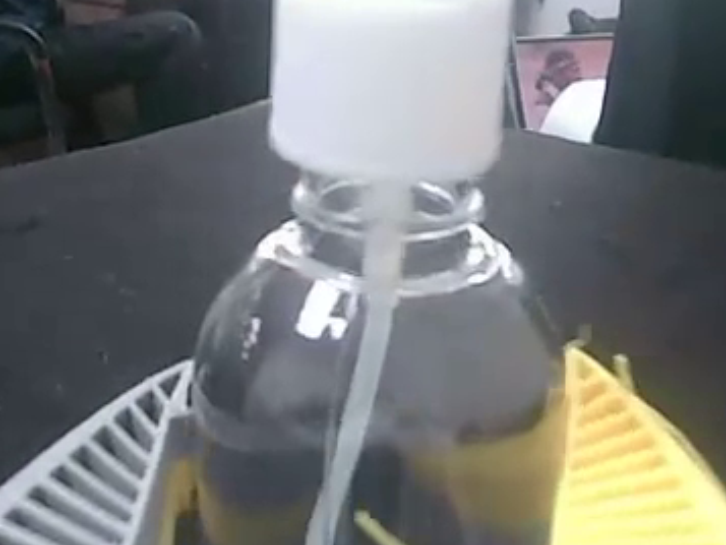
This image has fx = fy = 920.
Q1. Estimate the depth separation of the spot at (x=169, y=66) relative to the spot at (x=72, y=505). Give it in meters. Roughly is fine.
A1. 2.0

Q2. From where this photo was taken, how far away is the spot at (x=114, y=94), in meters? Roughly is fine.
A2. 2.0

Q3. Which one is more distant from the lens: the spot at (x=230, y=15) or the spot at (x=657, y=354)?
A3. spot at (x=230, y=15)

Q4. Please report the distance between the lens and the spot at (x=74, y=251). Give it in meters. Roughly is fine.
A4. 0.3

Q5. Camera-to-spot at (x=121, y=37) range, in meters? Roughly is fine.
A5. 2.0

Q6. Judging from the image, how far is the spot at (x=657, y=354) from the spot at (x=121, y=37), in meters? Roughly is fine.
A6. 1.9

